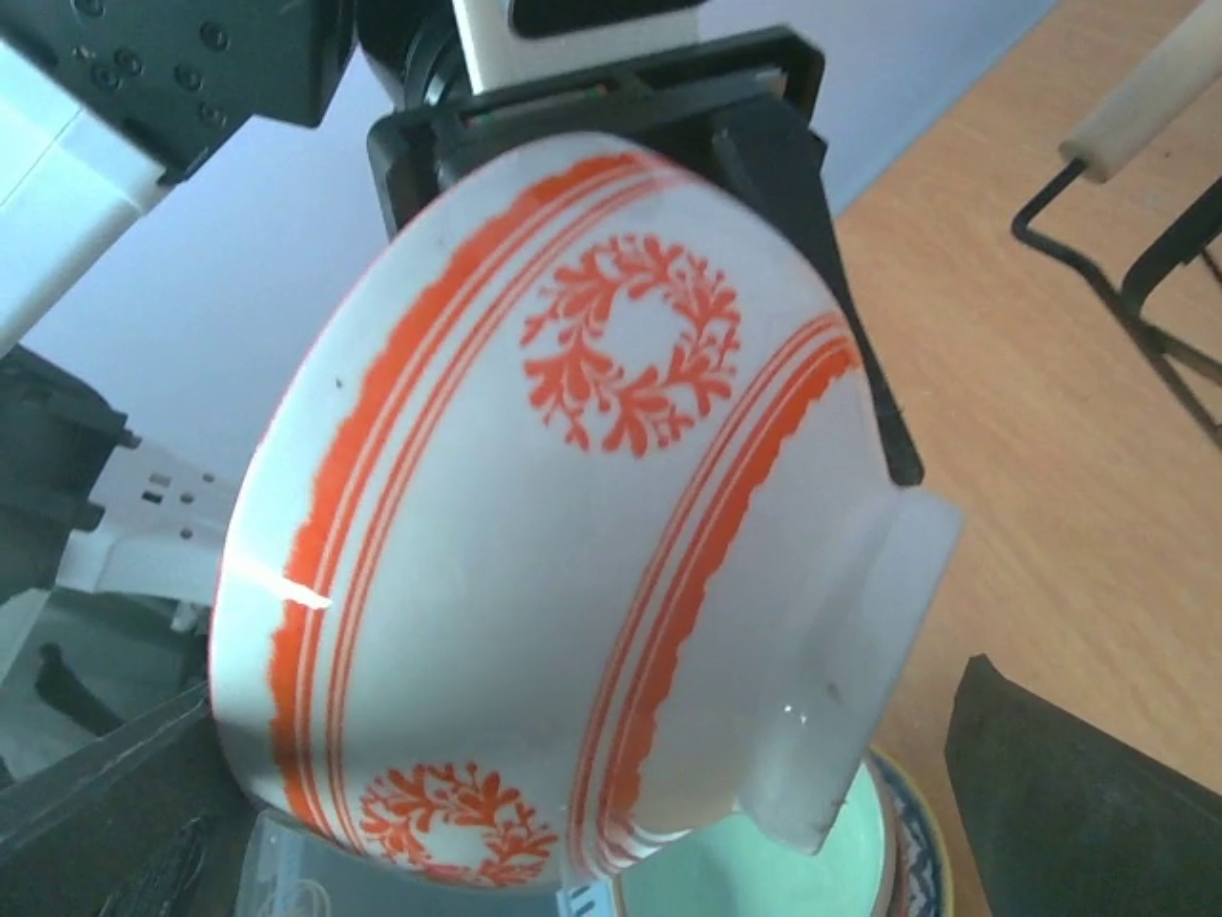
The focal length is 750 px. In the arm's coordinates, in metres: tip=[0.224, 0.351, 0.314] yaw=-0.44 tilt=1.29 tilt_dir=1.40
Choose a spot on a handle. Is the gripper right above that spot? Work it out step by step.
Handle: at (1180, 67)
Spot straight below the gripper: below the image
Error right in the image ≈ 0.121 m
Error up in the image ≈ 0.173 m
Image right, in the arm's axes = (cos(yaw), sin(yaw)) = (cos(-0.44), sin(-0.44)) = (0.905, -0.426)
Image up, in the arm's axes = (-sin(yaw), cos(yaw)) = (0.426, 0.905)
Move = error right × image right + error up × image up = 0.121 × (0.905, -0.426) + 0.173 × (0.426, 0.905) = (0.183, 0.105) m
New position = tip + move = (0.224, 0.351) + (0.183, 0.105) = (0.407, 0.456) m
Length of the move = √(0.183² + 0.105²) = 0.211 m
Lined up (within 0.02 m)? 0.211 ≥ 0.02, so no
